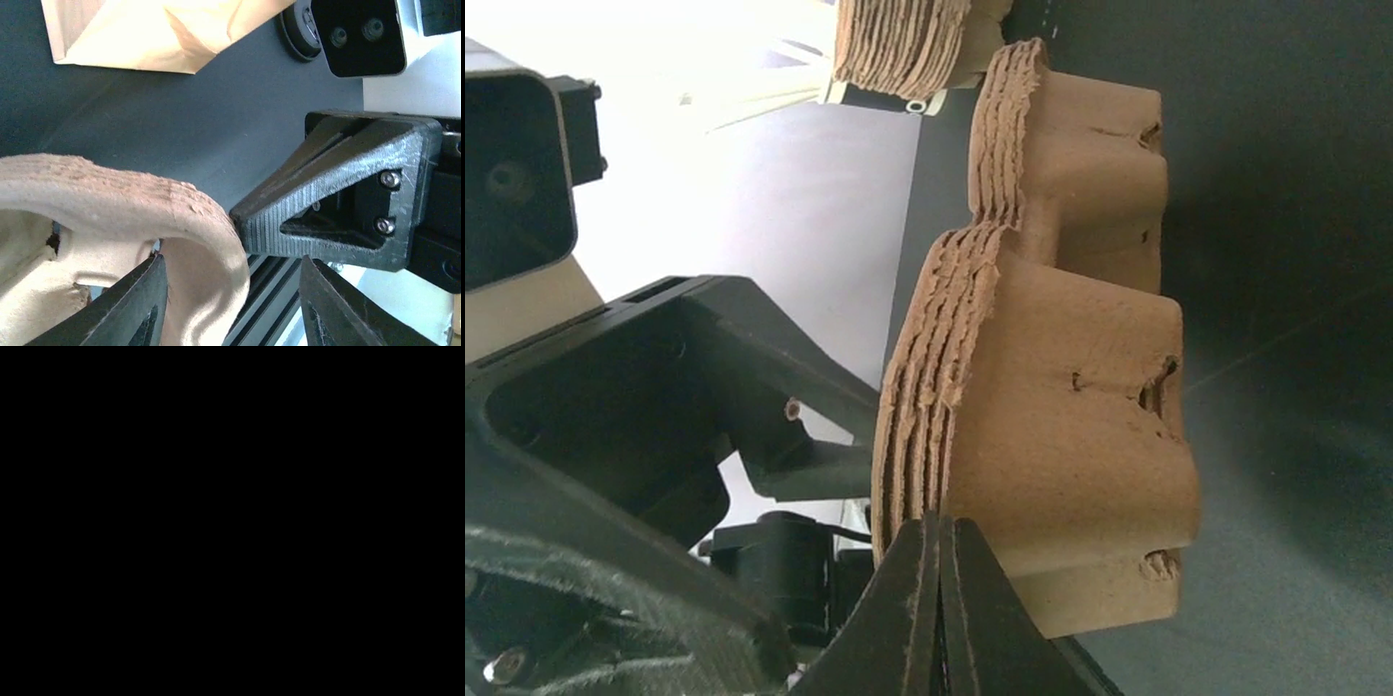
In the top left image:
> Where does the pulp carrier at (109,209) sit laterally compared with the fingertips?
Close to 33 millimetres to the left.
